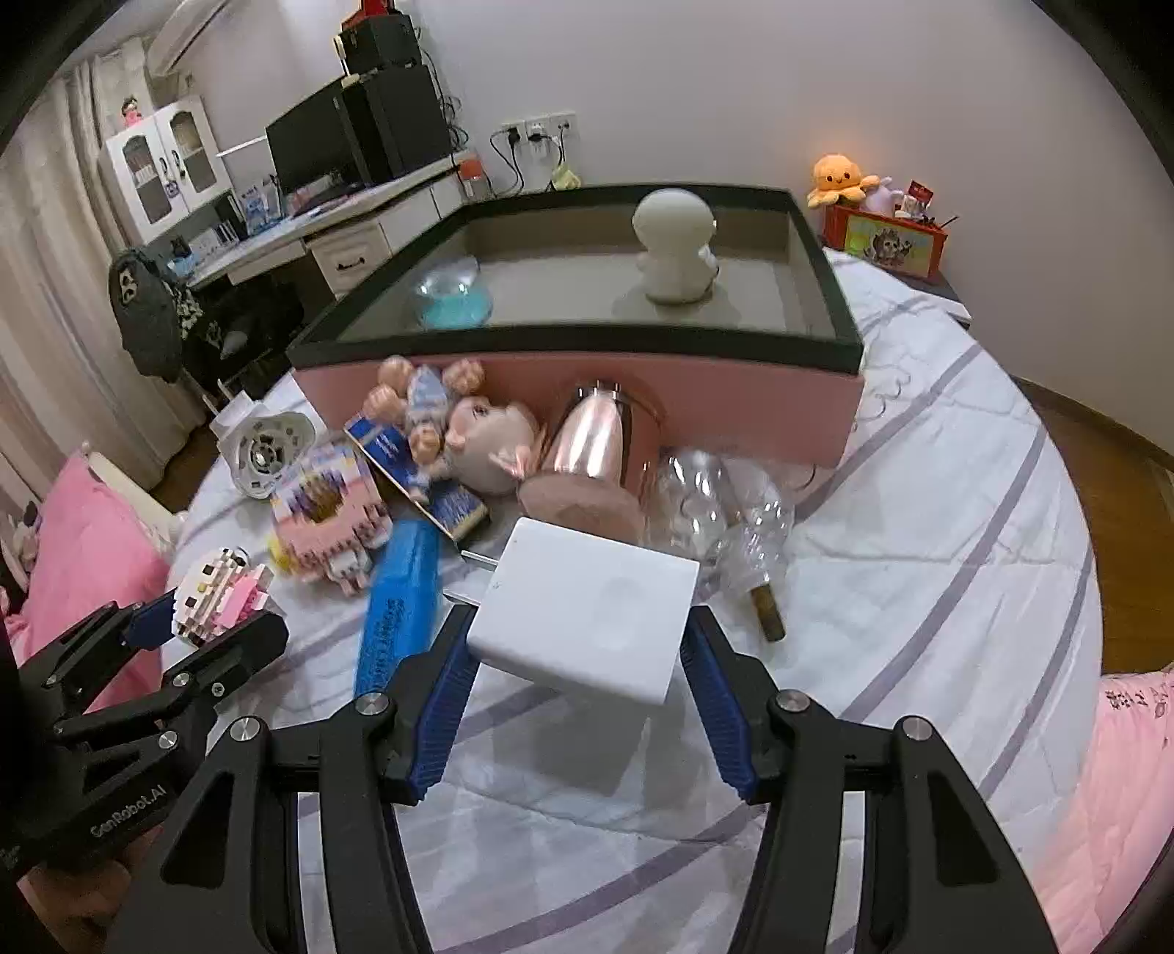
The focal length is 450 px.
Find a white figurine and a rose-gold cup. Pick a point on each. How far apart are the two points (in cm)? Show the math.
White figurine: pixel (672, 250), depth ≈ 23.3 cm
Rose-gold cup: pixel (595, 456), depth ≈ 14.6 cm
Offset in the image plane ≈ 14.3 cm
Depth offset = 23.3 - 14.6 = 8.7 cm
Total distance = sqrt(offset in the image plane^2 + depth offset^2) = sqrt(14.3^2 + 8.7^2) = 16.7 cm
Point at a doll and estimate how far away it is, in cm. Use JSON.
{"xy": [470, 434], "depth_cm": 17.1}
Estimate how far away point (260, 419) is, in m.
0.196
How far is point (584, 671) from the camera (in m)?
0.093
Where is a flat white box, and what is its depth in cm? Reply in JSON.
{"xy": [588, 610], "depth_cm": 10.2}
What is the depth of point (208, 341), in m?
1.247
